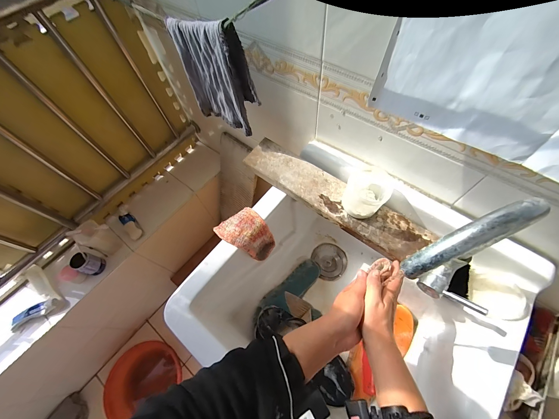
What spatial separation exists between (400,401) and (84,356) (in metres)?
1.319

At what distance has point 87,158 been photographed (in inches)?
32.65

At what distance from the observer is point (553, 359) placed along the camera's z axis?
50.1 centimetres

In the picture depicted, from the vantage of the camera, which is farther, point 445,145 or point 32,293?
point 32,293

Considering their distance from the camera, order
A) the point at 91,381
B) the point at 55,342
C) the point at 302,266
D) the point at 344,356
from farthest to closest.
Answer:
1. the point at 91,381
2. the point at 55,342
3. the point at 302,266
4. the point at 344,356

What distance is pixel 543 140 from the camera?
28.2cm

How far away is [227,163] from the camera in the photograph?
95.4 centimetres

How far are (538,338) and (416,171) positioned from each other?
0.474 metres

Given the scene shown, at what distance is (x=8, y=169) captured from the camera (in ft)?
2.235

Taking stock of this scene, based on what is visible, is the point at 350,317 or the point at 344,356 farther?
the point at 344,356

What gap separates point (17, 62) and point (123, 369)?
1.229 meters

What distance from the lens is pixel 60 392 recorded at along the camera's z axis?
1.042 meters

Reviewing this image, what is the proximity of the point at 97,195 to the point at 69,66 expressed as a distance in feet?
1.365

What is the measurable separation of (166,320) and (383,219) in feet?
1.651

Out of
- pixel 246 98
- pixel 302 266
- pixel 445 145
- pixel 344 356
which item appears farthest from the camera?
pixel 302 266

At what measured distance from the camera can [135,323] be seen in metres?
1.208

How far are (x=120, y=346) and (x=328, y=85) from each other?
153.0 cm

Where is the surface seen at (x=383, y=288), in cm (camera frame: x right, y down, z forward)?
(16.9, 12.9, 38.9)

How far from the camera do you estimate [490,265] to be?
49.7 centimetres

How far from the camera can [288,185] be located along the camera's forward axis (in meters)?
0.576

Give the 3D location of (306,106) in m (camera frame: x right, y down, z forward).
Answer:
(0.062, -0.238, 0.555)

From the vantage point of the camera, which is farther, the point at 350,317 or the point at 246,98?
the point at 246,98

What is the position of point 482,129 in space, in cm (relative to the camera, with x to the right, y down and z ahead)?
(25.9, -10.2, 30.6)
